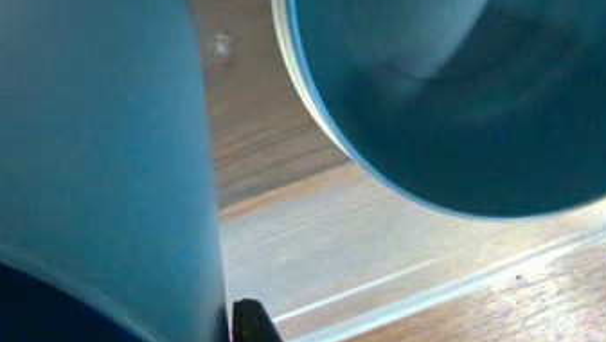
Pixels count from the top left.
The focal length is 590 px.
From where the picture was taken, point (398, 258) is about 0.33 meters away.
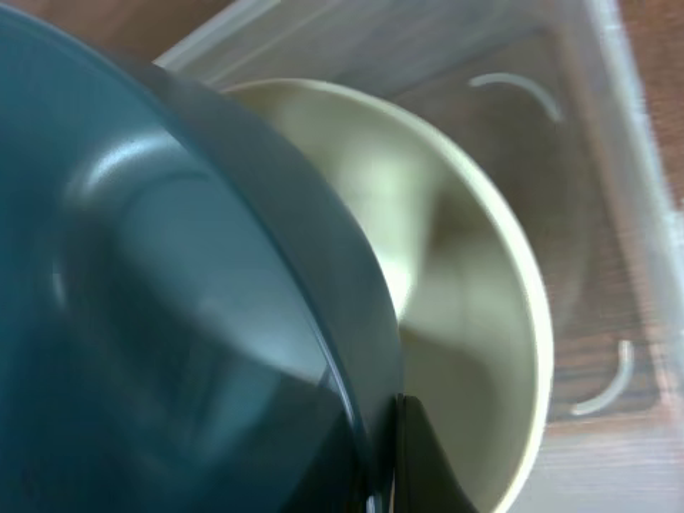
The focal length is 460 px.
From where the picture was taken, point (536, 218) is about 0.18 meters away.
